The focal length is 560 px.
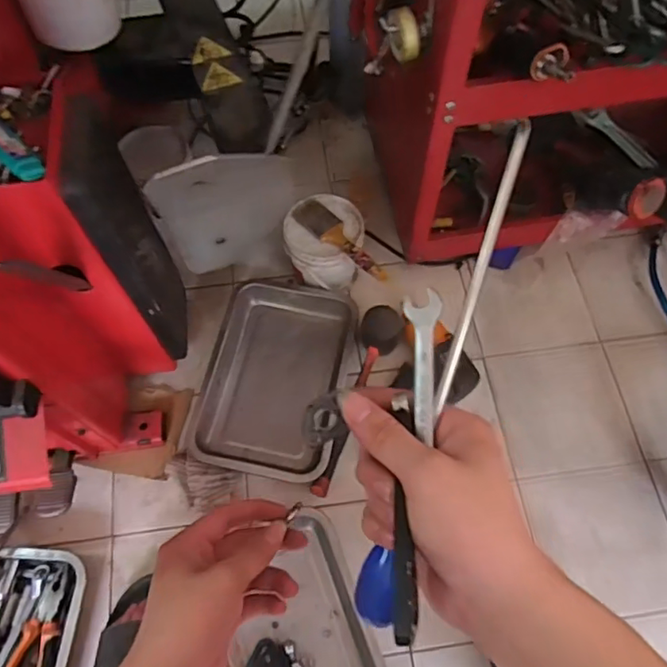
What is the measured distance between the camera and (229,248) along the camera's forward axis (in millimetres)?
804

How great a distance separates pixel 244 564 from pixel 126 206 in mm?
435

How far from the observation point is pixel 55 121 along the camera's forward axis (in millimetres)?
510

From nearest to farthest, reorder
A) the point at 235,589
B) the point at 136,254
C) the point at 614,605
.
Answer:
the point at 235,589
the point at 136,254
the point at 614,605

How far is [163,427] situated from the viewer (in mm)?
885

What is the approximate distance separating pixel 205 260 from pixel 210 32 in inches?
12.38

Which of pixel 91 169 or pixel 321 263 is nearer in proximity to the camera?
pixel 91 169

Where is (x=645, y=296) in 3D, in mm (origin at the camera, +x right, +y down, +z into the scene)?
(547, -65, 990)

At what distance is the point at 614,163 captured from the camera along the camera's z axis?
99.2cm

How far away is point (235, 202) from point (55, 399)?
1.058ft

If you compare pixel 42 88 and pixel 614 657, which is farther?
pixel 42 88

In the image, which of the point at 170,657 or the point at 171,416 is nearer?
the point at 170,657

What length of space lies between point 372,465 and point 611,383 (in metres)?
0.758

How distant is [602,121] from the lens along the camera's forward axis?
1033 mm

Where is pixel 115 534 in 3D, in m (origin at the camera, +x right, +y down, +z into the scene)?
(-0.317, 0.292, 0.820)

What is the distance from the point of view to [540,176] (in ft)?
3.454

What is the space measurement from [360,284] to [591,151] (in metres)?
0.488

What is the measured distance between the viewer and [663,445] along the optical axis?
0.873m

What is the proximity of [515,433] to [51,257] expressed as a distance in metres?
0.697

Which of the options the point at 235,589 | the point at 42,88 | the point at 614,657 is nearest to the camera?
the point at 614,657

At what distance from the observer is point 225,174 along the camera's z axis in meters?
0.633

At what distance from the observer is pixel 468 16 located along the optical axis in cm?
54.4

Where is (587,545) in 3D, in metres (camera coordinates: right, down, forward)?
(0.364, 0.304, 0.809)
